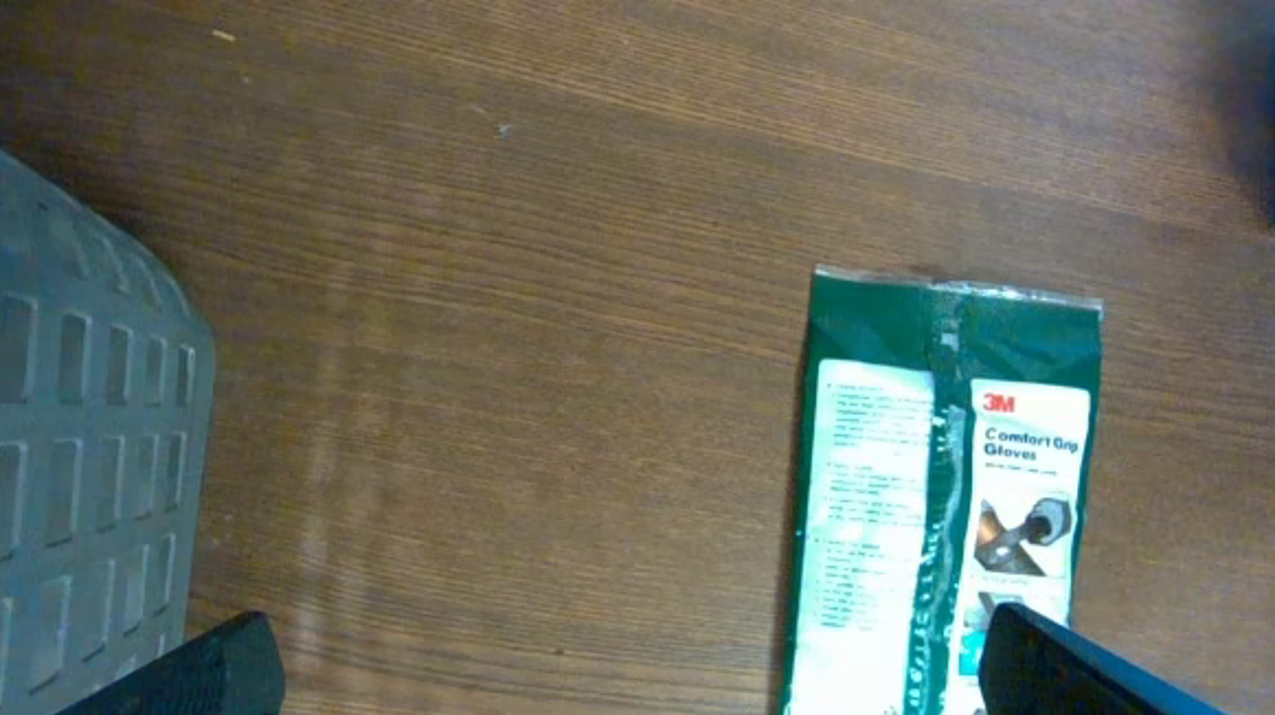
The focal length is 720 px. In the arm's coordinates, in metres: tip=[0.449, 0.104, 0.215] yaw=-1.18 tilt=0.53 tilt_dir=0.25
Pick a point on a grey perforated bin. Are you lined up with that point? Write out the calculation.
Grey perforated bin: at (71, 336)
Going straight down, the gripper lands at: (589, 505)
Error right in the image ~ -0.149 m
Error up in the image ~ 0.056 m
Image right, in the arm's axes = (cos(yaw), sin(yaw)) = (cos(-1.18), sin(-1.18)) = (0.381, -0.925)
Image up, in the arm's axes = (-sin(yaw), cos(yaw)) = (0.925, 0.381)
Move = error right * image right + error up * image up = -0.149 * (0.381, -0.925) + 0.056 * (0.925, 0.381) = (-0.005, 0.159) m
New position = tip + move = (0.449, 0.104) + (-0.005, 0.159) = (0.444, 0.263) m
Distance to move = sqrt((-0.005)**2 + 0.159**2) = 0.159 m
Lined up (within 0.02 m)? 0.159 >= 0.02, so no
